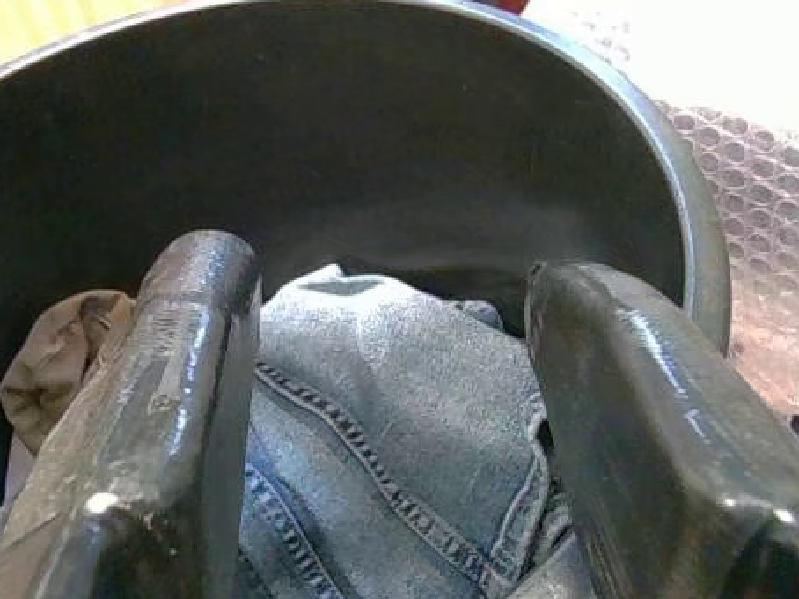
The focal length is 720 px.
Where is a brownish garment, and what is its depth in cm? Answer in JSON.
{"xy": [78, 333], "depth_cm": 34.3}
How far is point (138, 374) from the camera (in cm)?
6.5
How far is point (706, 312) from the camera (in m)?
0.153
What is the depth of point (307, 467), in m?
0.313
